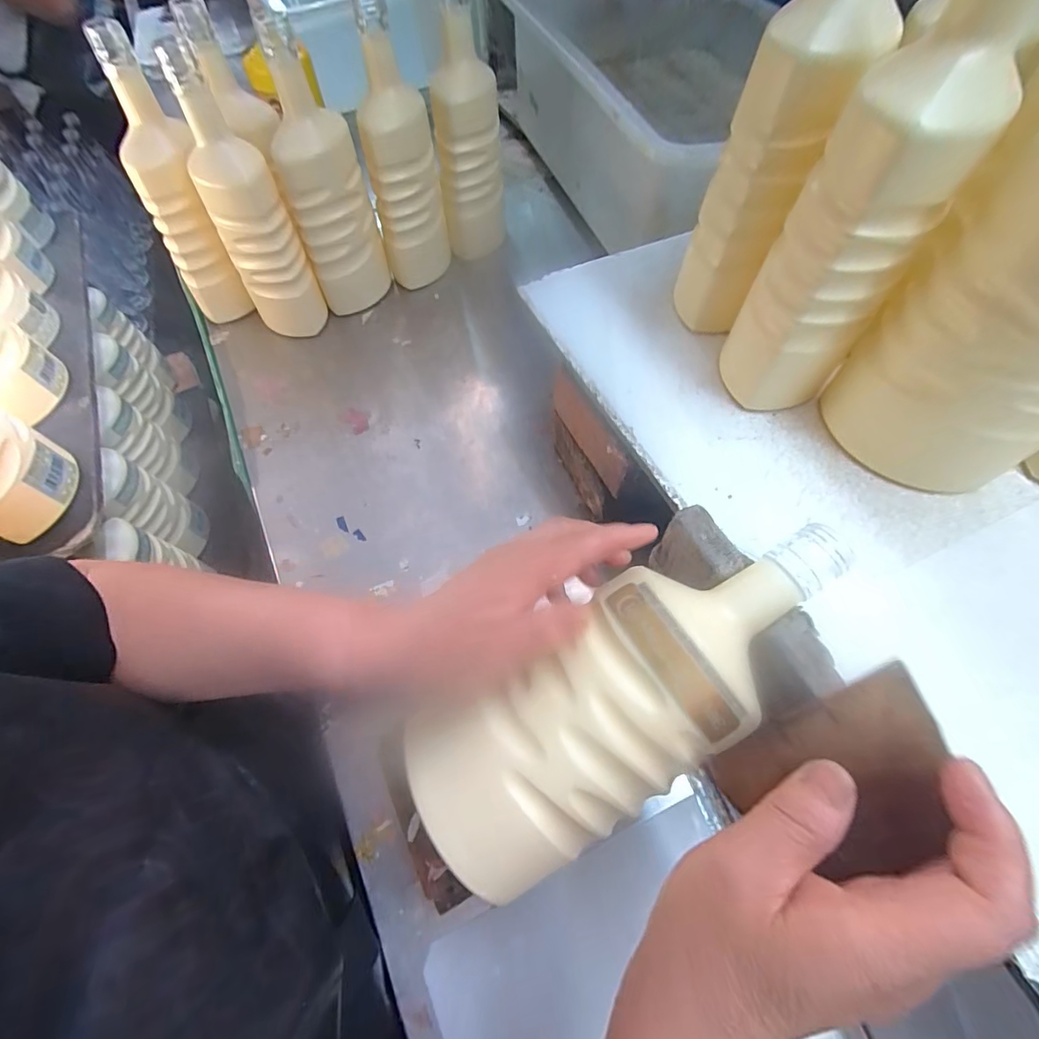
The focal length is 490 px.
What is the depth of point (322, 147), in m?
0.50
